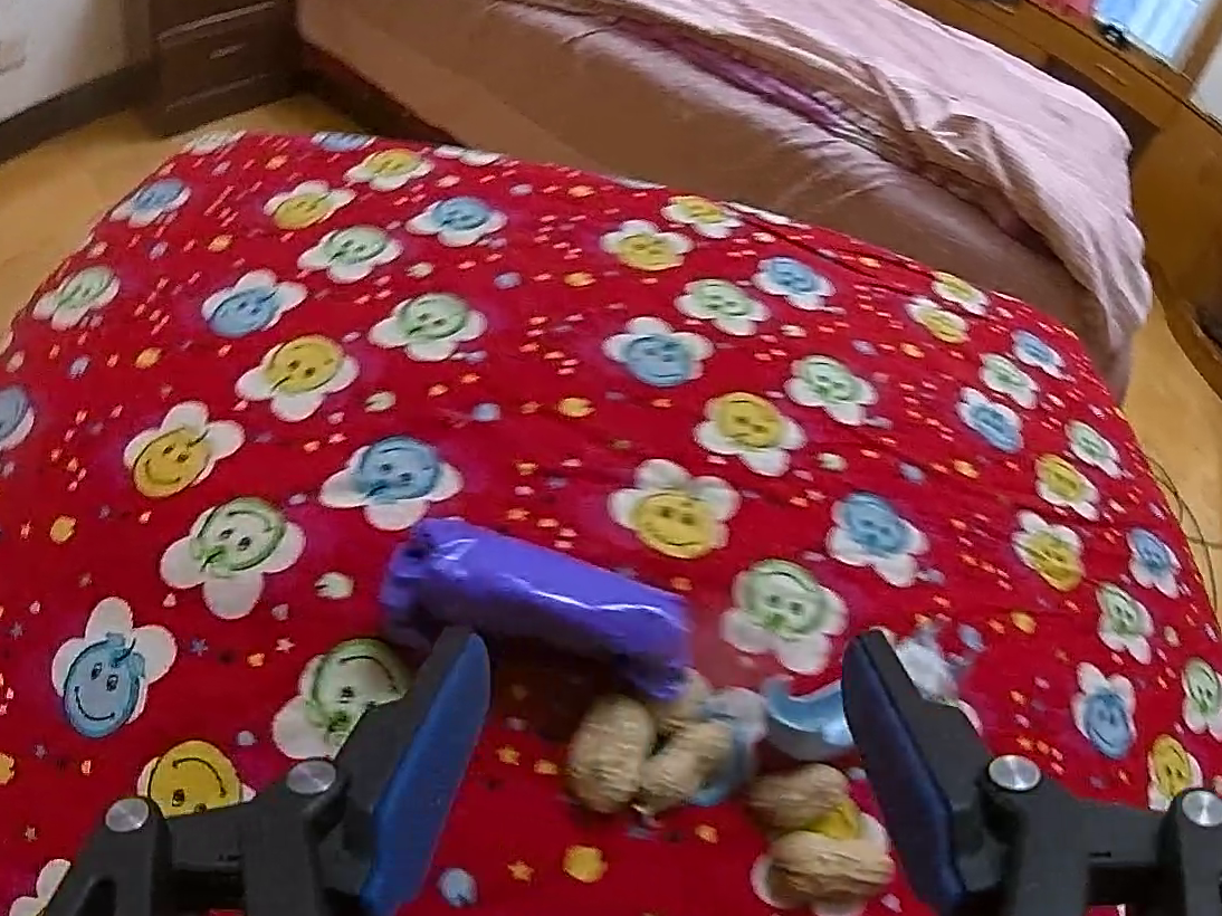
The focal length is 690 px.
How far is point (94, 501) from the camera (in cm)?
15.3
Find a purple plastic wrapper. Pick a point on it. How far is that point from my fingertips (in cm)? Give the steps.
Where the fingertips would meet: at (672, 642), depth ≈ 13.1 cm
Purple plastic wrapper: at (455, 573), depth ≈ 14.7 cm
Ahead = object depth − fingertip depth = 14.7 − 13.1 = 1.6 cm
Right of the fingertips ≈ -4.9 cm
Down from the fingertips ≈ -1.0 cm
Straight-line distance = √(ahead² + right² + down²) = √(1.6² + (-4.9)² + (-1.0)²) = 5.3 cm
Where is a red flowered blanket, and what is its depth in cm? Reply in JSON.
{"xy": [120, 583], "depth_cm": 14.2}
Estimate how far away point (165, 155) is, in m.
1.144
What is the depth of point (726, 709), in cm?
17.5
